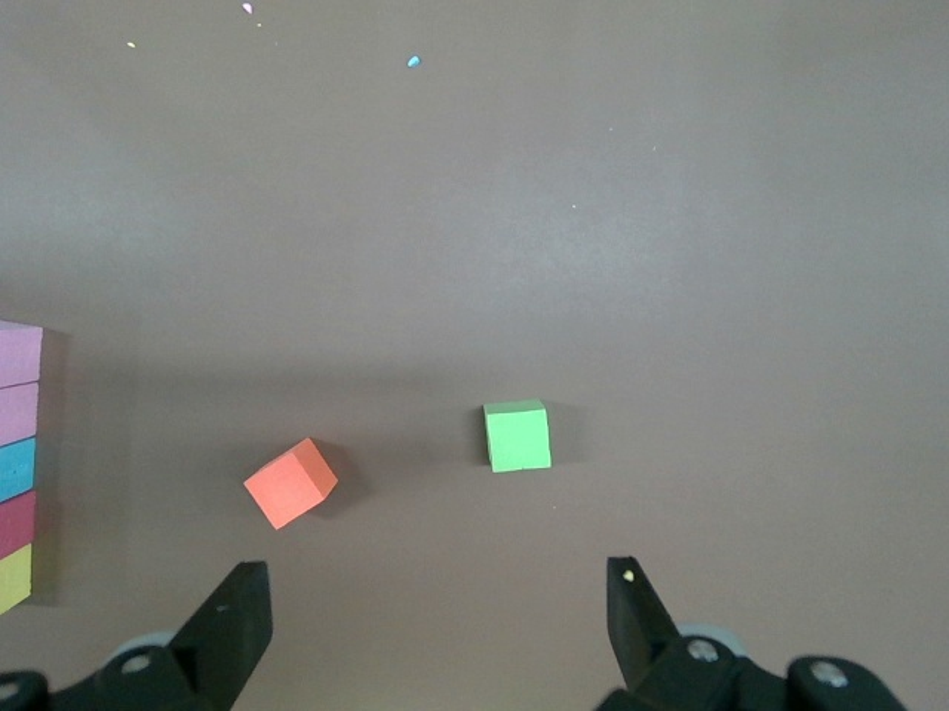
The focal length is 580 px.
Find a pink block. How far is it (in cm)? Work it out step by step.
Pixel: (21, 399)
Edge pixels: (19, 385), (19, 440)
Size in the image = 440 - 385 = 55 px
Real size ≈ 5.9 cm
Depth = focal length * real size / size in the image = 580 * 5.9 / 55 = 62.2 cm
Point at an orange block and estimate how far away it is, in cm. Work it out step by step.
Pixel: (298, 480)
Edge pixels: (260, 505), (325, 462)
Size in the image = sqrt((325 - 260)^2 + (505 - 462)^2) = 78 px
Real size ≈ 7.7 cm
Depth = focal length * real size / size in the image = 580 * 7.7 / 78 = 57.3 cm
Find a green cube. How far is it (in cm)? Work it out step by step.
Pixel: (519, 437)
Edge pixels: (488, 438), (547, 433)
Size in the image = sqrt((547 - 488)^2 + (438 - 433)^2) = 59 px
Real size ≈ 5.8 cm
Depth = focal length * real size / size in the image = 580 * 5.8 / 59 = 57.0 cm
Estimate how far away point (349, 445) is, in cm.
62.8
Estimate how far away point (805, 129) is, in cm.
58.8
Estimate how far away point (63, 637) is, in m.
0.654
